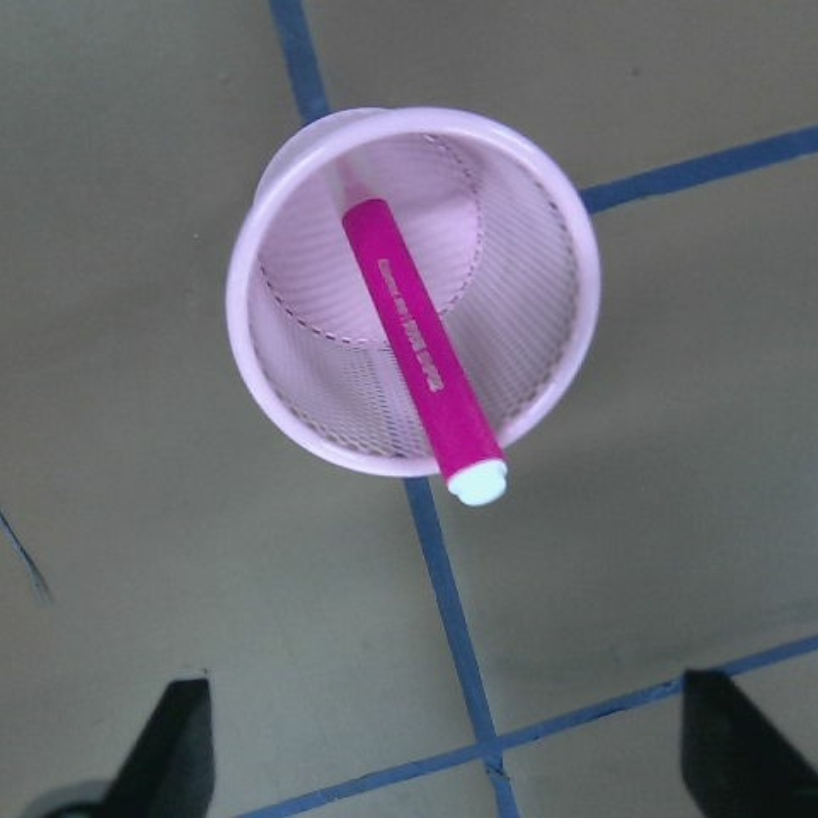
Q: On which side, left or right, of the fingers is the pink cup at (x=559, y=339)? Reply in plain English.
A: The pink cup at (x=559, y=339) is positioned to the gripper's right.
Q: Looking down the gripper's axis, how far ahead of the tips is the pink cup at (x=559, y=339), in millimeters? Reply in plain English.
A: For the fingertips to be even with the pink cup at (x=559, y=339), the arm must advance 49 mm.
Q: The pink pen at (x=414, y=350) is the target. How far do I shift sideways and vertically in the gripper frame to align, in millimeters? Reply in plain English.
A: In gripper coordinates, pointing the fingers straight at the pink pen at (x=414, y=350) calls for a shift of 4 mm left and 70 mm up.
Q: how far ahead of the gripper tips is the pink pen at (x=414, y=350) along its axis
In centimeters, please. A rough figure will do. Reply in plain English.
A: The gripper's remaining advance to be level with the pink pen at (x=414, y=350) is 5 cm.
